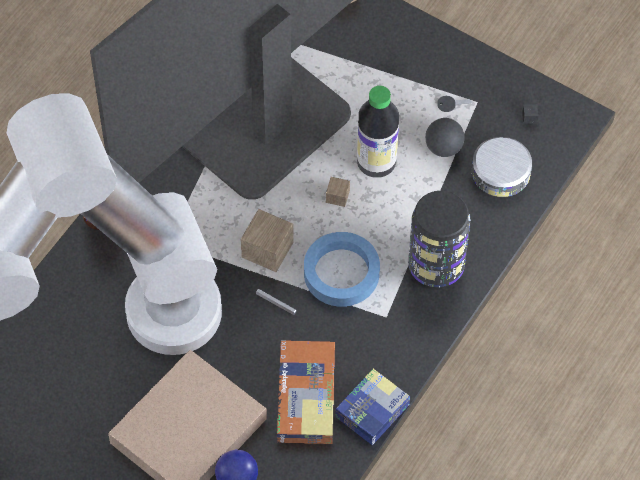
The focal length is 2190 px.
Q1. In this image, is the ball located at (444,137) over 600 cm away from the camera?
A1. Nope.

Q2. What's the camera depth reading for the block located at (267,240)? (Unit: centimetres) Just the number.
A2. 303

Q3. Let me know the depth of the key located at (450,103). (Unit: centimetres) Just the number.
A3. 321

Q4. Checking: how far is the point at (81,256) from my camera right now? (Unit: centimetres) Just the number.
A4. 308

